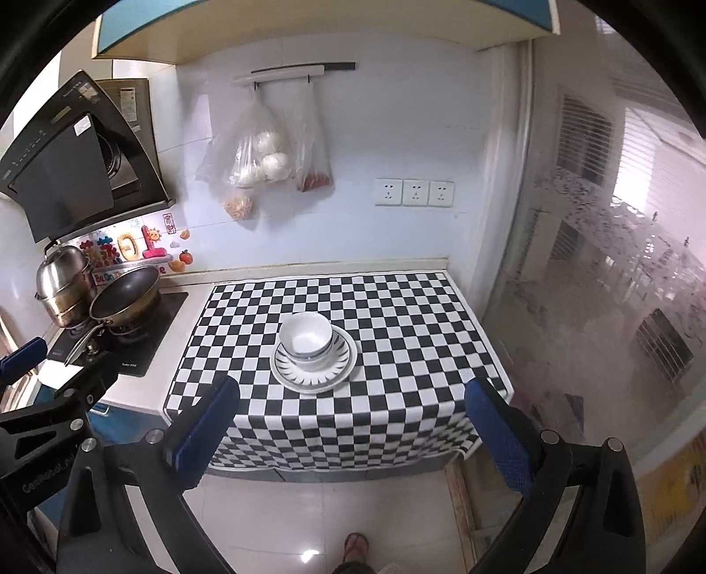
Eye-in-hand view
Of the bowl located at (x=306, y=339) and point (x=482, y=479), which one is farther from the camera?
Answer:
point (x=482, y=479)
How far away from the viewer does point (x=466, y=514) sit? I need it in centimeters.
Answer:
around 82.3 cm
